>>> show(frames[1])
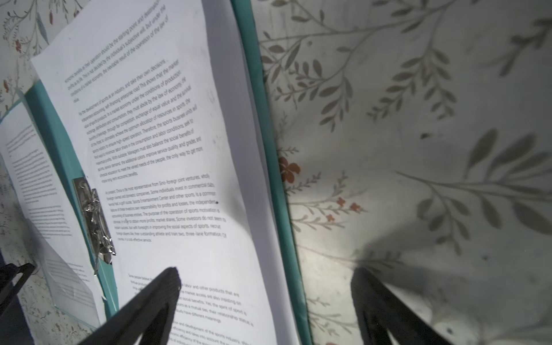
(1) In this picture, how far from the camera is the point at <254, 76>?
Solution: 10.4 centimetres
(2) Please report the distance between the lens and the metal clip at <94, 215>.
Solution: 20.6 centimetres
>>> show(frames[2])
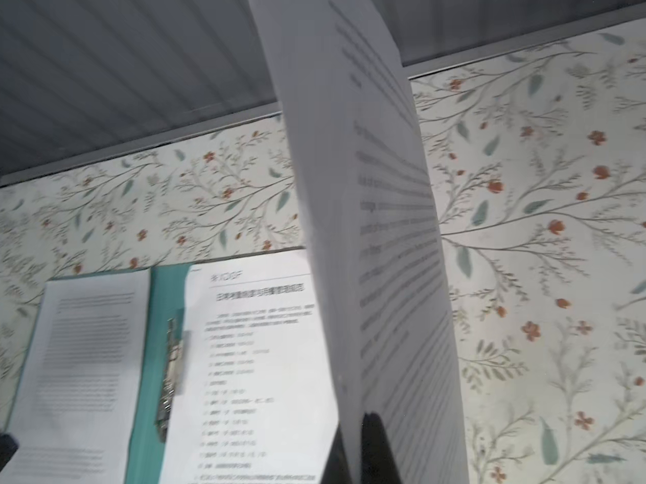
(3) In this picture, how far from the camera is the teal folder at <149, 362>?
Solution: 46.7 centimetres
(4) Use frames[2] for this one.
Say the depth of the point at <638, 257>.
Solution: 29.6 centimetres
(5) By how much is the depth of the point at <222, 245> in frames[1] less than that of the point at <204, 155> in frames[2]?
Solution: 41.7 centimetres
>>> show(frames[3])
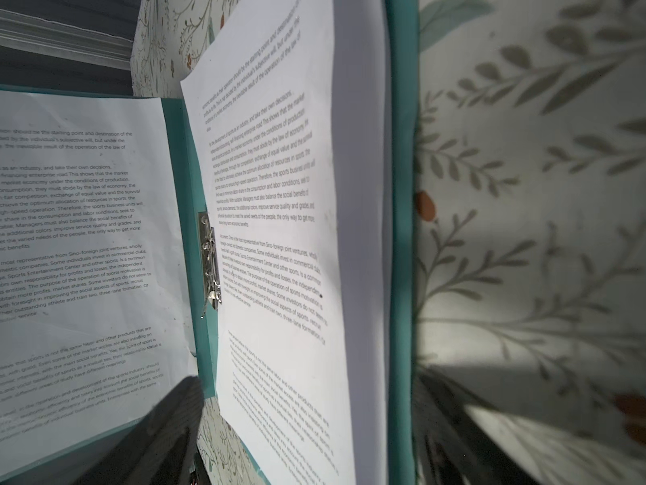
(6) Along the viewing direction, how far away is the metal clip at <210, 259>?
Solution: 24.5 centimetres
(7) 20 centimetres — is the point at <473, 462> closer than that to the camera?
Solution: Yes
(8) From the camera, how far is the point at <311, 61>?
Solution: 10.5 centimetres
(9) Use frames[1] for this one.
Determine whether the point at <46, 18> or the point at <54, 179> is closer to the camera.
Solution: The point at <46, 18>
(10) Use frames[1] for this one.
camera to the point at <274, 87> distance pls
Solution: 10.0 centimetres
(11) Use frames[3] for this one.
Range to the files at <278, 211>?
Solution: 13.9 centimetres
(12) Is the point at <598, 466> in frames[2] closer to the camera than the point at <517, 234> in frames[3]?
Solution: No
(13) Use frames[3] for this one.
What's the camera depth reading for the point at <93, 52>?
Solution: 56.3 centimetres
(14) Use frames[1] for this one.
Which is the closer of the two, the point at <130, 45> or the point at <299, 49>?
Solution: The point at <299, 49>
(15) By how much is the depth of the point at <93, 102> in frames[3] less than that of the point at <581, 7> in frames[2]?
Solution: 16.9 centimetres
